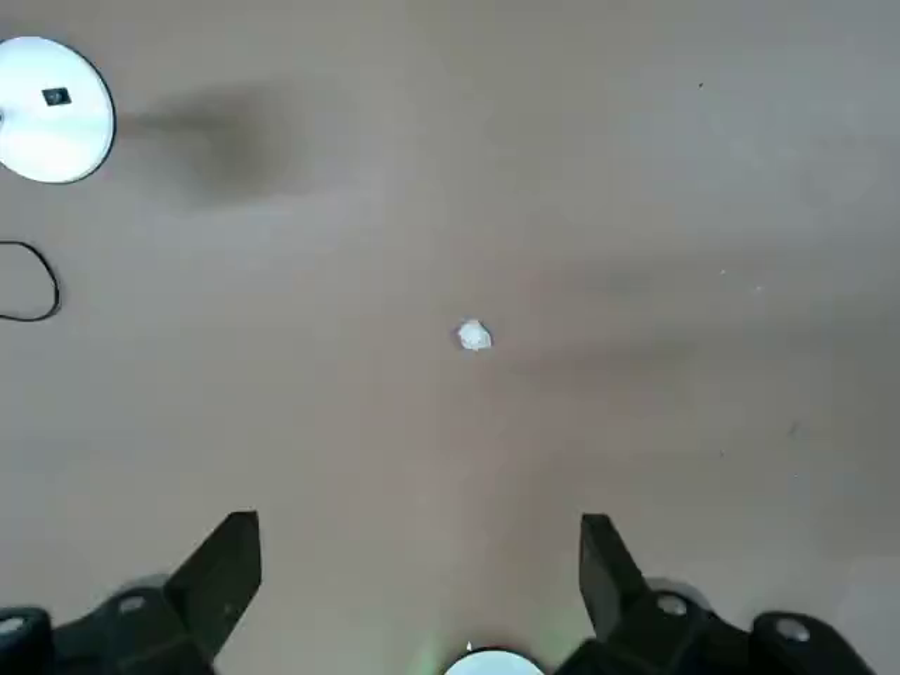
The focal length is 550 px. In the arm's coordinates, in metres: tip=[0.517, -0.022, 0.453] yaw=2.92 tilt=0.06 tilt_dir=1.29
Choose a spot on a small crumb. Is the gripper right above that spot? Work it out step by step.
Small crumb: pixel (476, 335)
Where the gripper would land: (453, 314)
Error right in the image ≈ 0.025 m
Error up in the image ≈ -0.023 m
Image right, in the arm's axes = (cos(yaw), sin(yaw)) = (cos(2.92), sin(2.92)) = (-0.976, 0.220)
Image up, in the arm's axes = (-sin(yaw), cos(yaw)) = (-0.220, -0.976)
Move = error right × image right + error up × image up = 0.025 × (-0.976, 0.220) + (-0.023) × (-0.220, -0.976) = (-0.019, 0.028) m
Target = tip + move = (0.517, -0.022) + (-0.019, 0.028) = (0.498, 0.006) m
Length of the move = √((-0.019)² + 0.028²) = 0.034 m
Lined up (within 0.02 m)? 0.034 ≥ 0.02, so no
